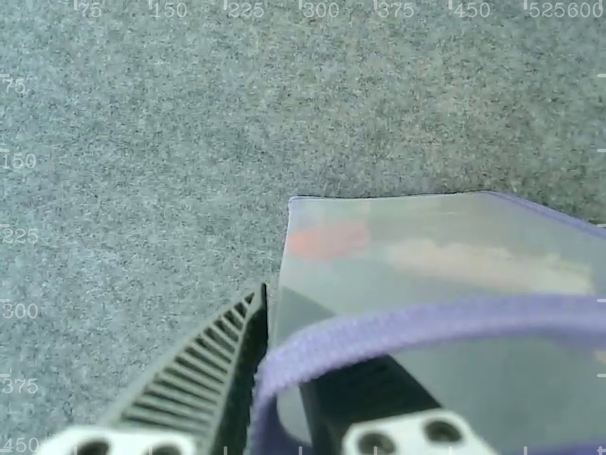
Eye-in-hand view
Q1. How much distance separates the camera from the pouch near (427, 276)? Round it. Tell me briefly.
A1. Looks like 10 inches.

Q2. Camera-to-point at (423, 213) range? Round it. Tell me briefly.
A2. 10 inches.

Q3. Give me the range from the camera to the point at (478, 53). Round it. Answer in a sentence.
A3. The camera is 11 inches from the point at (478, 53).

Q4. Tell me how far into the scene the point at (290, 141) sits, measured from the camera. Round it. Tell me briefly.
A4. Close to 11 inches.

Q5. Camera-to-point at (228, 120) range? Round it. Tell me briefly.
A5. About 11 inches.

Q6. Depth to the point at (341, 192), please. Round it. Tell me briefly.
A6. Depth: 11 inches.

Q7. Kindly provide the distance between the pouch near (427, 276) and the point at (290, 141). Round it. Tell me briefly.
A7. Roughly 5 inches in a straight line.

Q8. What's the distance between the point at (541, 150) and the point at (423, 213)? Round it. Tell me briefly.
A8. Estimated: 3 inches.

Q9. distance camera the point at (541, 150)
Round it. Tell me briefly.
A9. Estimated at 11 inches.

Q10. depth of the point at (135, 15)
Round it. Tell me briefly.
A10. 12 inches or so.

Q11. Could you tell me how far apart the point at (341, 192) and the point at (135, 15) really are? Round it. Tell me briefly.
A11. 7 inches or so.

